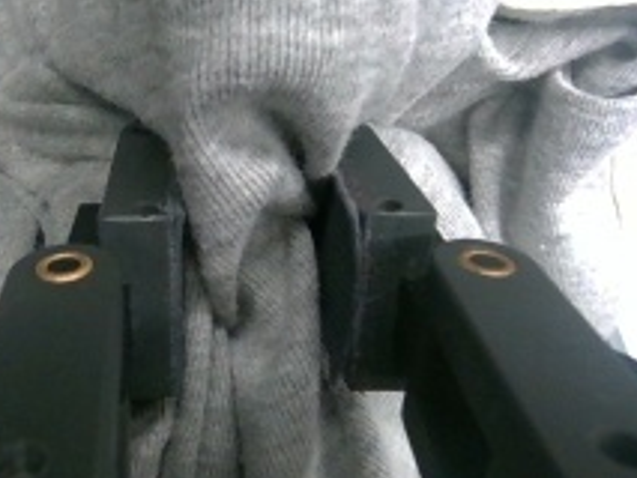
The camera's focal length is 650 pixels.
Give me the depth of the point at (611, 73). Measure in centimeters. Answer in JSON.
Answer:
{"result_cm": 11.4}
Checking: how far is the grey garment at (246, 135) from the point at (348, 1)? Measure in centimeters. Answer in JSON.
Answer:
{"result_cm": 2.1}
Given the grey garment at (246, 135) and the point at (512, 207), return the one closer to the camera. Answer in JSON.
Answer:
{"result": "grey garment at (246, 135)"}
